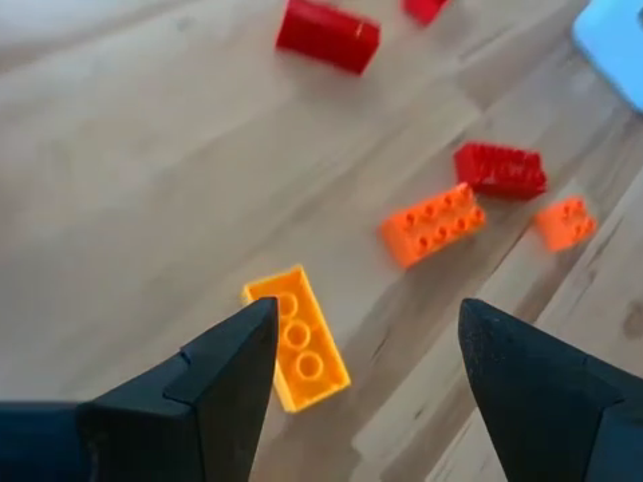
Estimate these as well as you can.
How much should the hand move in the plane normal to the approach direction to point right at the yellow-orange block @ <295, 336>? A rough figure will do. Left by 3 centimeters, down by 6 centimeters
